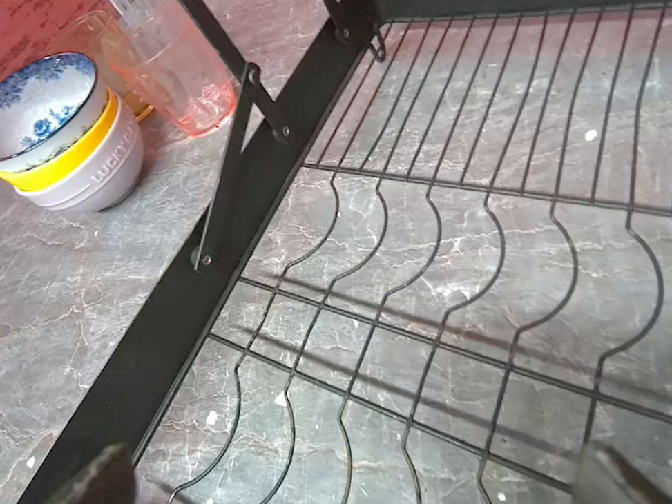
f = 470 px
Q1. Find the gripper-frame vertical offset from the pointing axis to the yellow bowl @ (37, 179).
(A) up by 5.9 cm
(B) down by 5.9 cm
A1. B

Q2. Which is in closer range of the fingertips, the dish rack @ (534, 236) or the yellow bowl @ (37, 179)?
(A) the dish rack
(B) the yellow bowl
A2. A

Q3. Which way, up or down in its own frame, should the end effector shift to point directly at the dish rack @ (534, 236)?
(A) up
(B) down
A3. B

